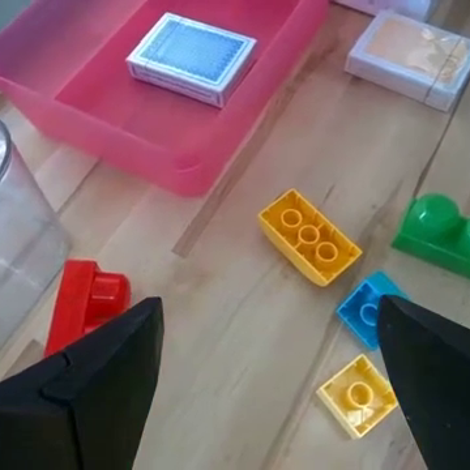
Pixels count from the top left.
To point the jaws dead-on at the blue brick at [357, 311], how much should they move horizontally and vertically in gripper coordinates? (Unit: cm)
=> 6.3cm right; 7.2cm down.
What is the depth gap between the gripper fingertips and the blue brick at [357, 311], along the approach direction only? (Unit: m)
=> 0.128m.
